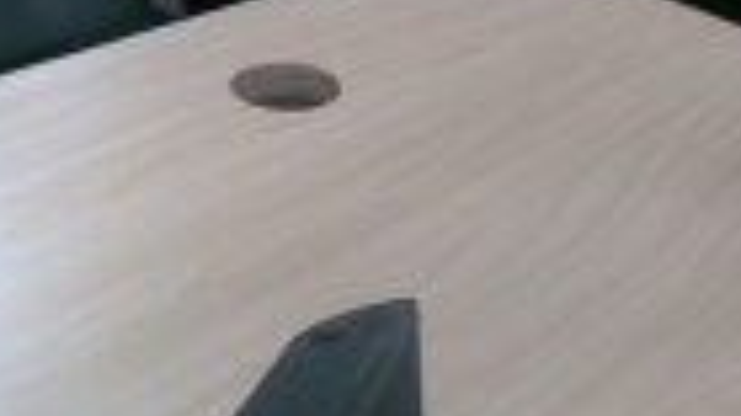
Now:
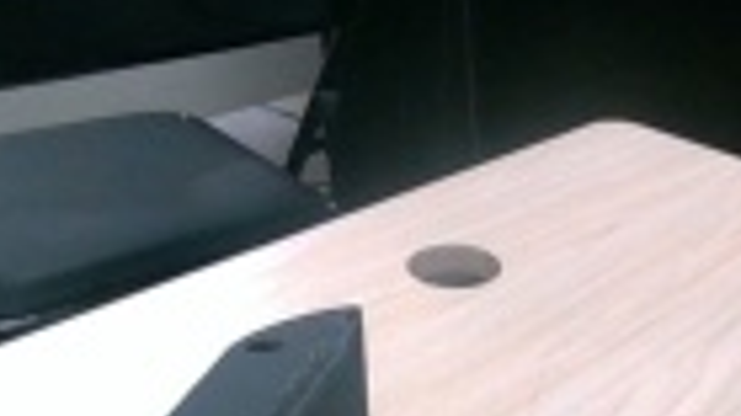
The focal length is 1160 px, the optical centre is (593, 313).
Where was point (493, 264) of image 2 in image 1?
[331, 86]
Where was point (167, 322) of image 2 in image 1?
out of view
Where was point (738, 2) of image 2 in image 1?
out of view
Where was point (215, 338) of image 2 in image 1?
out of view
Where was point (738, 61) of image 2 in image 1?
out of view
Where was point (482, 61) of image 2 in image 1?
out of view
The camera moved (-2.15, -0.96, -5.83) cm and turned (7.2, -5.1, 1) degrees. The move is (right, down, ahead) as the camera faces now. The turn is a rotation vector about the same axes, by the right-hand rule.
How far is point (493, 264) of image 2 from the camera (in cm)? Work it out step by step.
Same point in image 1: (331, 86)
Lens distortion: small
With the camera's turn undone = (331, 86) rotated by (-7.2, 5.1, -1) degrees = (439, 240)
Shift in x = 439 − 493 = -54 px
Pixels from centre = 439 − 593 = -154 px
Depth = (focal length × move right − pixels from centre × move ahead) ÷ shift = (1160 × (-2.15) − (-154) × (-5.83)) ÷ (-54) = (-2494 − 897.82) ÷ (-54) = -3391.82 ÷ (-54) = 62.8 cm
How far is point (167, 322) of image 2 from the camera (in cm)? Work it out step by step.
Same point in image 1: out of view, so can't triangulate
Estimated depth ≈ 54.0 cm
